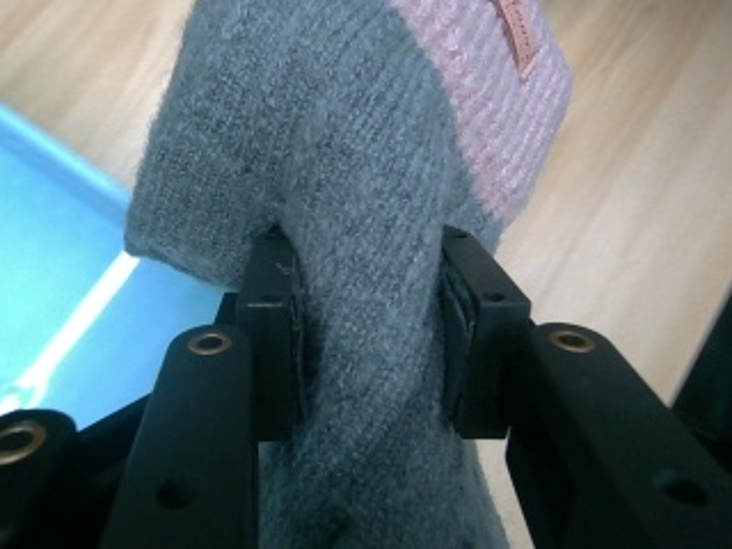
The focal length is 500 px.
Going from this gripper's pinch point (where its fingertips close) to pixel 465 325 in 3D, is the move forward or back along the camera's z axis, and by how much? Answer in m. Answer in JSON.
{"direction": "back", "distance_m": 0.029}

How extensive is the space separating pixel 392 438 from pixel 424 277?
28 mm

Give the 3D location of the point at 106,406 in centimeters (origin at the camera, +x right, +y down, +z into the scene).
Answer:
(-13.0, 6.6, 23.9)

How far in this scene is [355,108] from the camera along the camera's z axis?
9.1 cm

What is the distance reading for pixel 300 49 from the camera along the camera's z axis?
9.2 centimetres

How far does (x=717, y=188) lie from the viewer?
298 mm

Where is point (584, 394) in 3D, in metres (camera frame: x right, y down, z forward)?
(0.028, 0.015, 0.066)

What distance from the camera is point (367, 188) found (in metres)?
0.089

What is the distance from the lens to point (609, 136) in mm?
297

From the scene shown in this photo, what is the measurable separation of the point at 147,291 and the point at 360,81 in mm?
201

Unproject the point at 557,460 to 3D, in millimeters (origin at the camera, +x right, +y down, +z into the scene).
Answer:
(25, 25, 67)

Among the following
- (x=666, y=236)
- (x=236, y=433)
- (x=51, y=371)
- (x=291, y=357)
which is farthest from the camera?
(x=666, y=236)

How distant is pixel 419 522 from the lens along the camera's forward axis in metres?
0.087

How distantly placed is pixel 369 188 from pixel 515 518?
0.224 metres

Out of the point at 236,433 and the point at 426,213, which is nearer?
the point at 236,433

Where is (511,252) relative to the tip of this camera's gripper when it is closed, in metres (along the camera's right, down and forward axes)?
(0.077, -0.014, 0.165)

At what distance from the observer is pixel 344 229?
0.293 ft

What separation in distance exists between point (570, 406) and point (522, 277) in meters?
0.220

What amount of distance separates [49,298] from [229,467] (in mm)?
245

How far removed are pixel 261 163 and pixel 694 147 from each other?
296 mm

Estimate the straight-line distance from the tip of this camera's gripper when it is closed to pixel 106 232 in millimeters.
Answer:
201

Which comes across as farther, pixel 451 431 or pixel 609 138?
pixel 609 138

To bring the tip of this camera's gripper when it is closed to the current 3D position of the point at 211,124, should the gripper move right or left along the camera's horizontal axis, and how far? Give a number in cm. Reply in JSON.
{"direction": "left", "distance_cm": 3.2}

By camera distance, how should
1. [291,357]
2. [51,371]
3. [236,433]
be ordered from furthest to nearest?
[51,371] → [291,357] → [236,433]

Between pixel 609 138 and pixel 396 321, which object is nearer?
pixel 396 321

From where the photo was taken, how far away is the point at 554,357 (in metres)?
0.073

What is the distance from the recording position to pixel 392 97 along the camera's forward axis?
9.2 centimetres
